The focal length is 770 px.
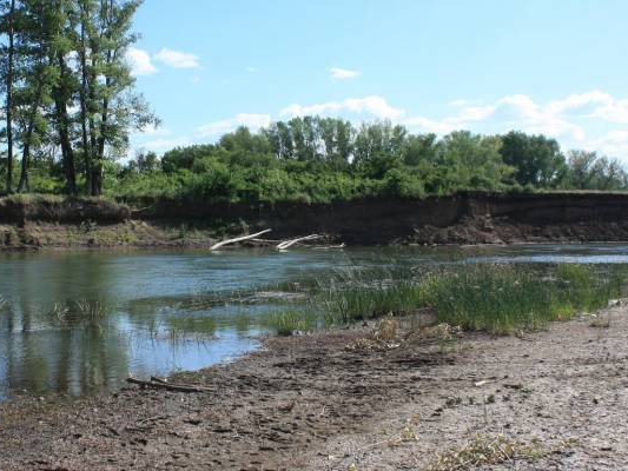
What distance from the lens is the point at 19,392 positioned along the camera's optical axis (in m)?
9.48

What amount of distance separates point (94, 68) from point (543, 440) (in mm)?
42835

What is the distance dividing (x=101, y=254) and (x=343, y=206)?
67.3 feet

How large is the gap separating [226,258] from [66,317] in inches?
793

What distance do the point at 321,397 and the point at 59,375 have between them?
4.04 metres

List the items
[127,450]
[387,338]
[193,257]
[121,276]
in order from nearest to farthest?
[127,450], [387,338], [121,276], [193,257]

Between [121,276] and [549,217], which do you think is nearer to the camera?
[121,276]

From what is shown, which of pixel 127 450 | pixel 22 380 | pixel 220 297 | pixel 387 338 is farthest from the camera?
pixel 220 297

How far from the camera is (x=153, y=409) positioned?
8.37 meters

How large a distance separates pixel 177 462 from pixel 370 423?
207 cm

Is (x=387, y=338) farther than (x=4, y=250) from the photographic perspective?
No

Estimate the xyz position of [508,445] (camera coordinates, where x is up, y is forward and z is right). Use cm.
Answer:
(-165, 629, 151)

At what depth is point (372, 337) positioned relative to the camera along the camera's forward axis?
13.0m

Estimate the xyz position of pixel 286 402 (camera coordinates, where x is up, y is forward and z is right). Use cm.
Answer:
(-187, 866, -31)

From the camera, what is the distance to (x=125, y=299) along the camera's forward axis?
756 inches

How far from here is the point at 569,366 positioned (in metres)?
10.0

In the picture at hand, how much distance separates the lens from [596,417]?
7349 mm

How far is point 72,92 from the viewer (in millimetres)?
45273

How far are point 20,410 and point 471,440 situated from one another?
5096mm

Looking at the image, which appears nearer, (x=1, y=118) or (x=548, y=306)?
(x=548, y=306)

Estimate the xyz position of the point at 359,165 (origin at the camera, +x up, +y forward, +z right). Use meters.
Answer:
(5.50, 61.28, 3.51)

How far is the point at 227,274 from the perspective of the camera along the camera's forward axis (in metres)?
26.7

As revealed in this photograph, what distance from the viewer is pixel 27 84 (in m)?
42.8
